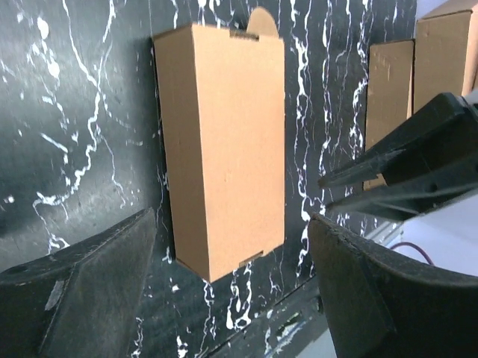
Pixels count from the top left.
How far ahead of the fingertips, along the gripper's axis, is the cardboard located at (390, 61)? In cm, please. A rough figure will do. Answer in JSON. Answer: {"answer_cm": 35}
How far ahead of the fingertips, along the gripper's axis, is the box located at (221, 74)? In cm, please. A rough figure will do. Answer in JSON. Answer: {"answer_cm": 10}
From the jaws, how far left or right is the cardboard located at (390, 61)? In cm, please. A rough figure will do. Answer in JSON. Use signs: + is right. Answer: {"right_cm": 24}
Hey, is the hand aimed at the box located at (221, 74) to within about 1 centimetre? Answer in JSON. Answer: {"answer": false}
